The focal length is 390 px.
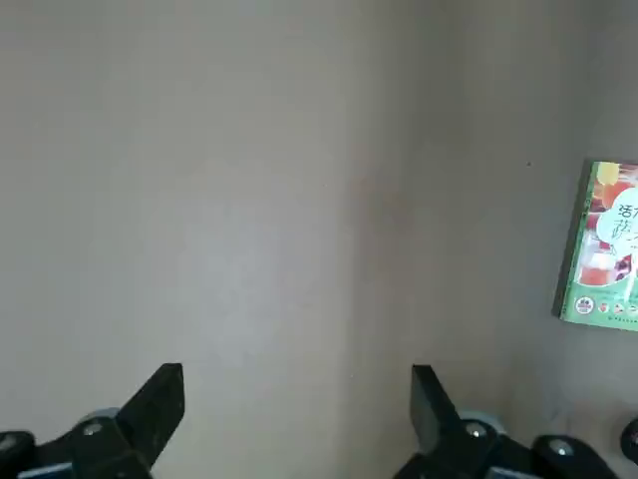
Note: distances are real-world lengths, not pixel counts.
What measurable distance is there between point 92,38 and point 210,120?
195 millimetres

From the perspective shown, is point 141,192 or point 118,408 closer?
point 141,192

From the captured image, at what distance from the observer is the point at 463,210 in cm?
56.7

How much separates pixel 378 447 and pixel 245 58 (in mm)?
623

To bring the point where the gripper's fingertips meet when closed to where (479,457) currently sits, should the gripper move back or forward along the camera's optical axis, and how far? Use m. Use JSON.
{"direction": "back", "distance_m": 0.070}

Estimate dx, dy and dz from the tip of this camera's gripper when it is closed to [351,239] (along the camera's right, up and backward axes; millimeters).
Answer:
(53, 60, -415)

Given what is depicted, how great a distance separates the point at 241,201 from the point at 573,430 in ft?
2.097

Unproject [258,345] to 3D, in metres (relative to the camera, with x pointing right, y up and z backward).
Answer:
(-0.095, -0.154, -0.593)

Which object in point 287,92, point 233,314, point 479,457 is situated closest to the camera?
point 479,457

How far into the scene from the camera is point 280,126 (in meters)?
0.548

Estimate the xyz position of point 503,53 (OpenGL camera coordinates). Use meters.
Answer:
(0.257, 0.269, -0.538)

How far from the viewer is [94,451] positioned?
0.087 metres

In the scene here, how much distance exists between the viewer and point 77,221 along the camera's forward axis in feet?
1.853

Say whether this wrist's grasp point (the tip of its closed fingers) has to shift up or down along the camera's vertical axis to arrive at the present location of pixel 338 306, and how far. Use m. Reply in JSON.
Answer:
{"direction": "down", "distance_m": 0.043}

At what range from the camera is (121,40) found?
1.741 ft

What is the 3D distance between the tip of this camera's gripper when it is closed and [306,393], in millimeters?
485

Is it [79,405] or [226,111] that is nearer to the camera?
[226,111]

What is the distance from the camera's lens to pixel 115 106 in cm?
54.2

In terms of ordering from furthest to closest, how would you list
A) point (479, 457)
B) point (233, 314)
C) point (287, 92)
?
1. point (233, 314)
2. point (287, 92)
3. point (479, 457)

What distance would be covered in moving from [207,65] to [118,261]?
1.029 ft

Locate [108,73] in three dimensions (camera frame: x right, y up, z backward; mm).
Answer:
(-297, 240, -536)

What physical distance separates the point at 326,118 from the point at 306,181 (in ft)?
0.304

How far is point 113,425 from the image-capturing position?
9.9 cm

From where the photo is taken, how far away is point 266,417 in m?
0.610

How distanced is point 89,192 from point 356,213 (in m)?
0.390

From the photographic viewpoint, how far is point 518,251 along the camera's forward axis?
0.577m

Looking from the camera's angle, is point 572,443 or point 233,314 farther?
point 233,314
